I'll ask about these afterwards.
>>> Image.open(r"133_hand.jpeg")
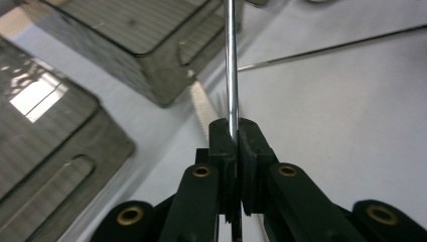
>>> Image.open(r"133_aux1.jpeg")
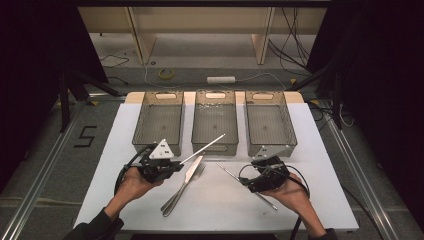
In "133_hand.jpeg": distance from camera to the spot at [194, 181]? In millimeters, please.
66
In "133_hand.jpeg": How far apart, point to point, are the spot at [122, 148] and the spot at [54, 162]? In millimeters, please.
59
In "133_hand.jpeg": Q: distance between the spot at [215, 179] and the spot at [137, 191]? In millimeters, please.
145
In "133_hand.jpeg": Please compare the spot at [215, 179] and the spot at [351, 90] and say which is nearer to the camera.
spot at [215, 179]
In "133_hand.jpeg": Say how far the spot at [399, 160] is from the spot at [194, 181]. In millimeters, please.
210
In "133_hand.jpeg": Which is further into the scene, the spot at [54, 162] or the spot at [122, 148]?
spot at [122, 148]
